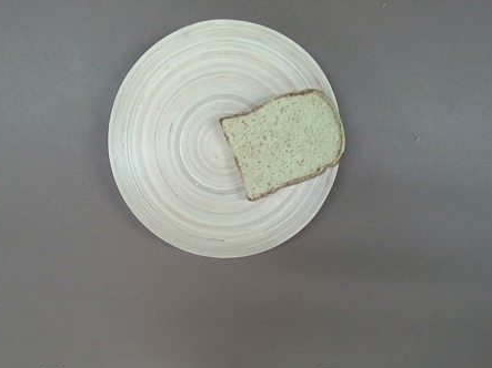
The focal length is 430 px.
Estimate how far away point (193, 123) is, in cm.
57.8
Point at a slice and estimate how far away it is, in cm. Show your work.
Position in the image: (285, 141)
Edges: (236, 160), (340, 120)
Apparent size = √((340 − 236)² + (160 − 120)²) = 111 px
Actual size ≈ 14.0 cm
Depth = focal length × actual size ÷ apparent size = 430 × 14.0 ÷ 111 = 54.2 cm
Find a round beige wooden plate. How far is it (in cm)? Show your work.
Position in the image: (213, 69)
Edges: (222, 20), (222, 256)
Apparent size = 256 − 20 = 236 px
Actual size ≈ 30.3 cm
Depth = focal length × actual size ÷ apparent size = 430 × 30.3 ÷ 236 = 55.2 cm
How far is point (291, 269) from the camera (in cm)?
63.8
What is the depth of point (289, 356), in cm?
66.7
